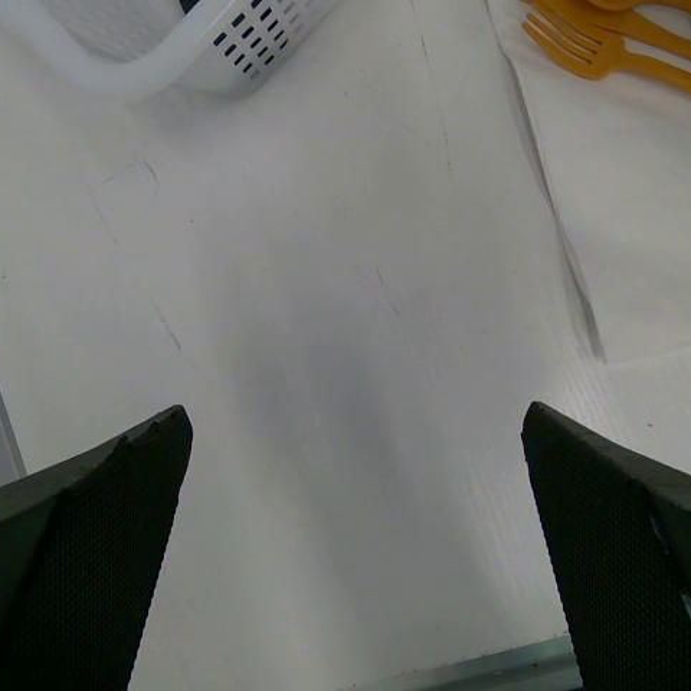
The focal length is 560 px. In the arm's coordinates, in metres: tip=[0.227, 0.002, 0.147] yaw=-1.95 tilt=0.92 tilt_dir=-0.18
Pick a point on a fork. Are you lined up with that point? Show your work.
Fork: pixel (588, 51)
Spot straight below the gripper: (427, 388)
Error right in the picture ≈ 0.077 m
Error up in the picture ≈ 0.158 m
Picture right, in the arm's axes = (cos(yaw), sin(yaw)) = (cos(-1.95), sin(-1.95)) = (-0.370, -0.929)
Picture up, in the arm's axes = (-sin(yaw), cos(yaw)) = (0.929, -0.370)
Move = error right · picture right + error up · picture up = 0.077 · (-0.370, -0.929) + 0.158 · (0.929, -0.370) = (0.118, -0.130) m
New position = tip + move = (0.227, 0.002) + (0.118, -0.130) = (0.345, -0.128) m
Length of the move = √(0.118² + (-0.130)²) = 0.176 m
Lined up (within 0.02 m)? 0.176 ≥ 0.02, so no
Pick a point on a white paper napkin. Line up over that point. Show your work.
White paper napkin: pixel (687, 205)
Spot straight below the gripper: (427, 388)
Error right in the picture ≈ 0.118 m
Error up in the picture ≈ 0.084 m
Picture right, in the arm's axes = (cos(yaw), sin(yaw)) = (cos(-1.95), sin(-1.95)) = (-0.370, -0.929)
Picture up, in the arm's axes = (-sin(yaw), cos(yaw)) = (0.929, -0.370)
Move = error right · picture right + error up · picture up = 0.118 · (-0.370, -0.929) + 0.084 · (0.929, -0.370) = (0.034, -0.141) m
New position = tip + move = (0.227, 0.002) + (0.034, -0.141) = (0.261, -0.139) m
Length of the move = √(0.034² + (-0.141)²) = 0.145 m
Lined up to begin with (within 0.02 m)? 0.145 ≥ 0.02, so no
